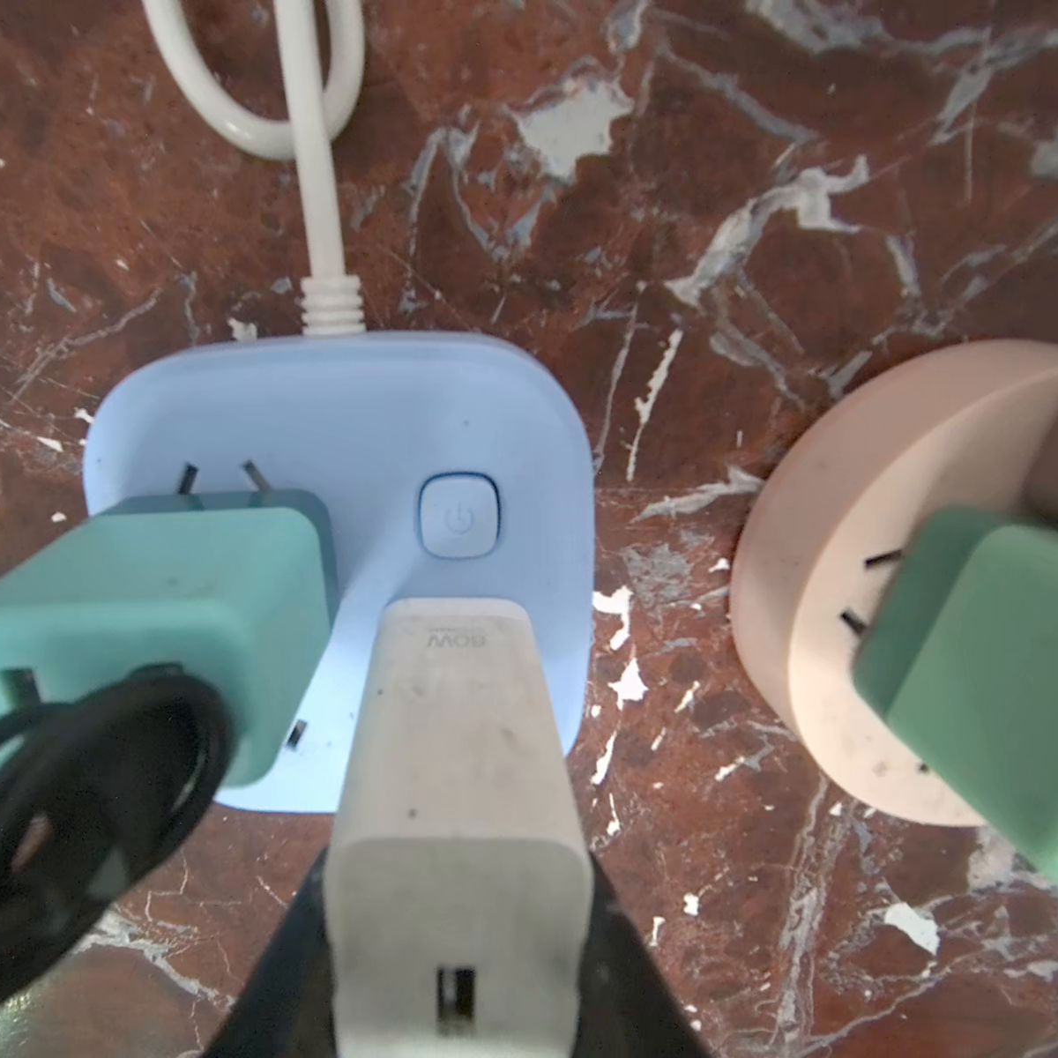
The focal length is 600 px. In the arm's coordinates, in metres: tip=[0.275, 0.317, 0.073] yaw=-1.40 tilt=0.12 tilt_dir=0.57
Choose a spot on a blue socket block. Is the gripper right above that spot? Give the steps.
Blue socket block: at (355, 430)
Going straight down, the gripper lands at: (440, 874)
Offset right in the picture ≈ -0.017 m
Offset up in the picture ≈ 0.059 m
Picture right, in the arm's axes = (cos(yaw), sin(yaw)) = (cos(-1.40), sin(-1.40)) = (0.170, -0.985)
Picture up, in the arm's axes = (-sin(yaw), cos(yaw)) = (0.985, 0.170)
Move = offset right × picture right + offset up × picture up = -0.017 × (0.170, -0.985) + 0.059 × (0.985, 0.170) = (0.055, 0.027) m
Target = tip + move = (0.275, 0.317) + (0.055, 0.027) = (0.330, 0.344) m
Distance to move = √(0.055² + 0.027²) = 0.061 m
Lined up (within 0.02 m)? 0.061 ≥ 0.02, so no
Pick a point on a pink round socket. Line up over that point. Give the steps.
Pink round socket: at (831, 567)
Going straight down, the gripper lands at: (440, 874)
Offset right in the picture ≈ 0.076 m
Offset up in the picture ≈ 0.033 m
Picture right, in the arm's axes = (cos(yaw), sin(yaw)) = (cos(-1.40), sin(-1.40)) = (0.170, -0.985)
Picture up, in the arm's axes = (-sin(yaw), cos(yaw)) = (0.985, 0.170)
Move = offset right × picture right + offset up × picture up = 0.076 × (0.170, -0.985) + 0.033 × (0.985, 0.170) = (0.045, -0.069) m
Target = tip + move = (0.275, 0.317) + (0.045, -0.069) = (0.320, 0.248) m
Distance to move = √(0.045² + (-0.069)²) = 0.082 m
Lined up to begin with (within 0.02 m)? 0.082 ≥ 0.02, so no
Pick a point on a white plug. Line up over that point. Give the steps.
White plug: at (461, 778)
Going straight down, the gripper lands at: (440, 874)
Offset right in the picture ≈ 0.003 m
Offset up in the picture ≈ 0.028 m
Picture right, in the arm's axes = (cos(yaw), sin(yaw)) = (cos(-1.40), sin(-1.40)) = (0.170, -0.985)
Picture up, in the arm's axes = (-sin(yaw), cos(yaw)) = (0.985, 0.170)
Move = offset right × picture right + offset up × picture up = 0.003 × (0.170, -0.985) + 0.028 × (0.985, 0.170) = (0.028, 0.002) m
Target = tip + move = (0.275, 0.317) + (0.028, 0.002) = (0.303, 0.319) m
Distance to move = √(0.028² + 0.002²) = 0.028 m
Lined up to begin with (within 0.02 m)? 0.028 ≥ 0.02, so no
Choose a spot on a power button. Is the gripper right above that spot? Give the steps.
Power button: at (458, 527)
Going straight down, the gripper lands at: (440, 874)
Offset right in the picture ≈ 0.001 m
Offset up in the picture ≈ 0.041 m
Picture right, in the arm's axes = (cos(yaw), sin(yaw)) = (cos(-1.40), sin(-1.40)) = (0.170, -0.985)
Picture up, in the arm's axes = (-sin(yaw), cos(yaw)) = (0.985, 0.170)
Move = offset right × picture right + offset up × picture up = 0.001 × (0.170, -0.985) + 0.041 × (0.985, 0.170) = (0.041, 0.006) m
Target = tip + move = (0.275, 0.317) + (0.041, 0.006) = (0.316, 0.323) m
Distance to move = √(0.041² + 0.006²) = 0.041 m
Lined up (within 0.02 m)? 0.041 ≥ 0.02, so no
